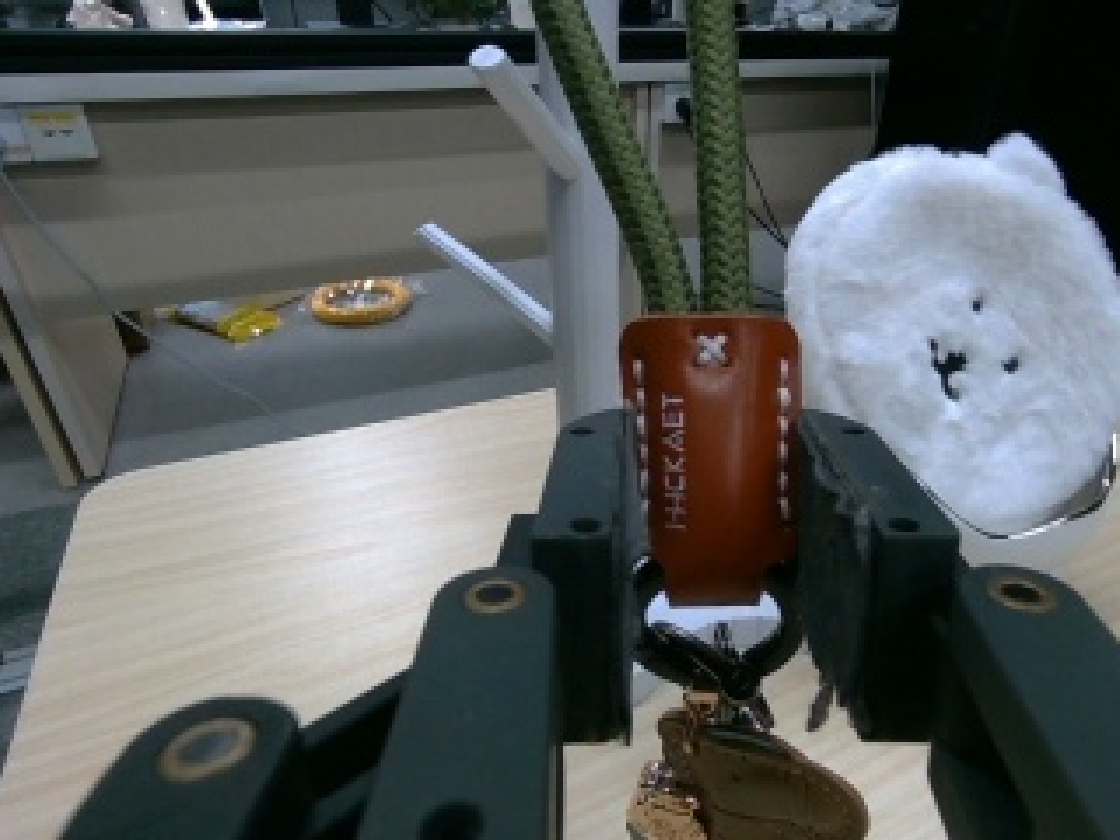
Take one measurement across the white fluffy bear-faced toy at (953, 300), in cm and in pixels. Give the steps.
Actual size ≈ 14.2 cm
Edges: (820, 194), (1115, 430)
Size in pixels = √((1115 − 820)² + (430 − 194)²) = 378 px
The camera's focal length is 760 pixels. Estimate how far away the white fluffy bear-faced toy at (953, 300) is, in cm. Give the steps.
Depth = focal length × actual size ÷ size in pixels = 760 × 14.2 ÷ 378 = 28.6 cm
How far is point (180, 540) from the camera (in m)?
0.35
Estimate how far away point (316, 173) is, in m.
1.34
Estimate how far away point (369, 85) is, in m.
1.24
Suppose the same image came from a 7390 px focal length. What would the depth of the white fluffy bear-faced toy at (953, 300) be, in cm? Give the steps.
Depth = focal length × actual size ÷ size in pixels = 7390 × 14.2 ÷ 378 = 277.6 cm
